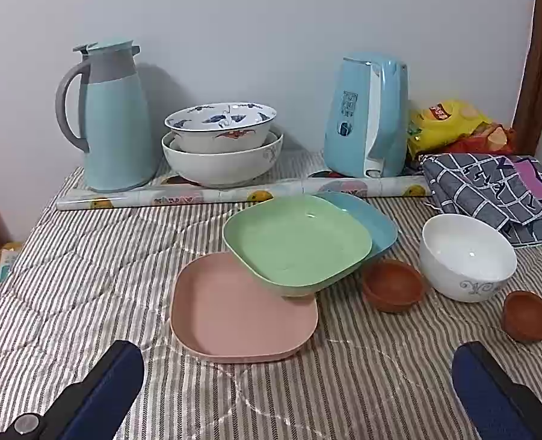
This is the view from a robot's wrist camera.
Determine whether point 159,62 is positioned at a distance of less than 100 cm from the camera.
Yes
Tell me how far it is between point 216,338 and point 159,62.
Approx. 503 mm
